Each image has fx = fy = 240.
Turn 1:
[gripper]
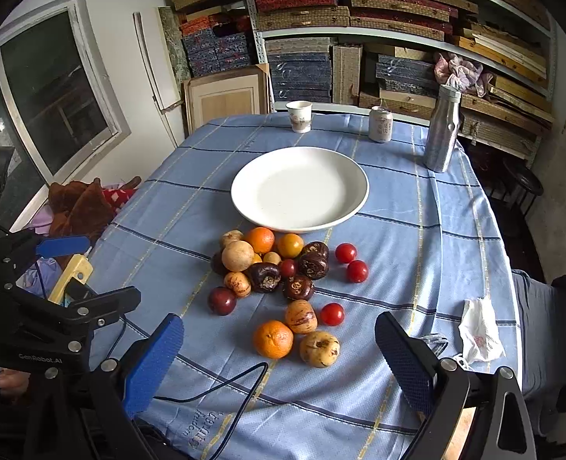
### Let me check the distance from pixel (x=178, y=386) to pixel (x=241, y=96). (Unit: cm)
154.9 centimeters.

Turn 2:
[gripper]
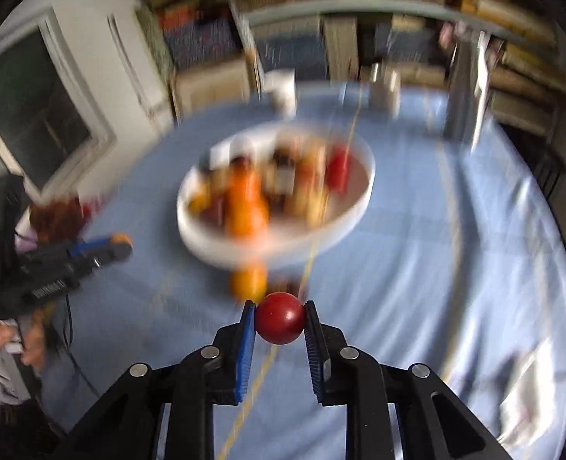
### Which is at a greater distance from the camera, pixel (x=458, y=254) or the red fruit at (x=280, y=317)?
Pixel (x=458, y=254).

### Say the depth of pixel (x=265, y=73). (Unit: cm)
122.0 centimeters.

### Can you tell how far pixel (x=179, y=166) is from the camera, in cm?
46.7 centimeters.

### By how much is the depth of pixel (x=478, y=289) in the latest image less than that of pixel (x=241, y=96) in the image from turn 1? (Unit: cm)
118.3 centimeters.

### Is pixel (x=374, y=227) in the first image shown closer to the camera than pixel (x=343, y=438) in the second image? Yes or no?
No.

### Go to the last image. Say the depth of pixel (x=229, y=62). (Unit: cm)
111.4 centimeters.

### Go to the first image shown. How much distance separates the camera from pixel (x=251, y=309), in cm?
31.7 centimeters.

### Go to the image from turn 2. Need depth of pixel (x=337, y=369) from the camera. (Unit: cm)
7.0 centimeters.

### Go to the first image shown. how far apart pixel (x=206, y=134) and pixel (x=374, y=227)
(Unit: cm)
62.3 centimeters.

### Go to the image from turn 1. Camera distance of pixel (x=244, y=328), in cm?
29.9 centimeters.

